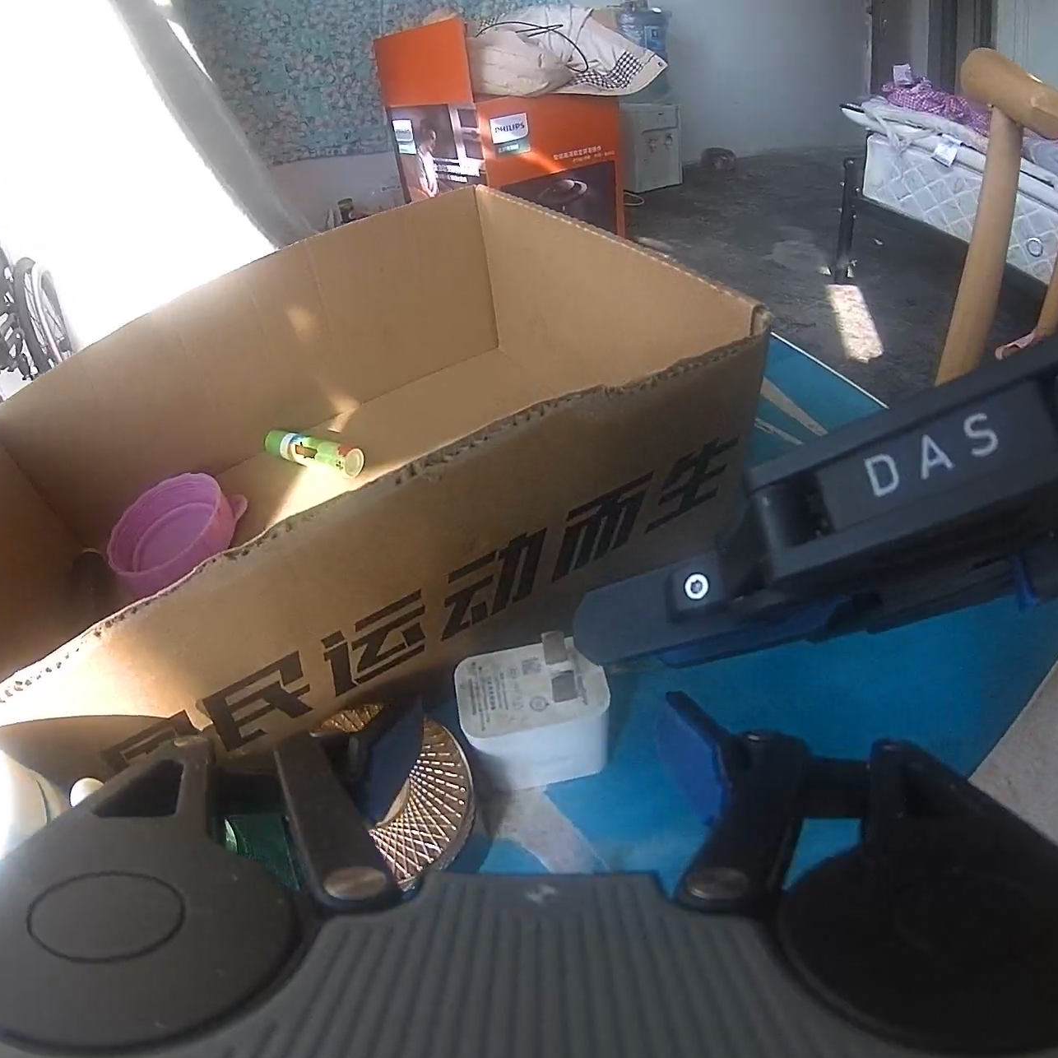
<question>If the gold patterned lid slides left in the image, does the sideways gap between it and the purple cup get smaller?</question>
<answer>yes</answer>
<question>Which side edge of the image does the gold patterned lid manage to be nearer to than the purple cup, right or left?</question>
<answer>right</answer>
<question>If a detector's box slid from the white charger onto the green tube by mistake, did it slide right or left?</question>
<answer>left</answer>
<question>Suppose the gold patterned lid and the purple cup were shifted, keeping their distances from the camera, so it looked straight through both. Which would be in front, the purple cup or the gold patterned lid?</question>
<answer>the gold patterned lid</answer>
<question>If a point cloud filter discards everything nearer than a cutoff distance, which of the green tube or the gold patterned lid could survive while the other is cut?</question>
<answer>the green tube</answer>
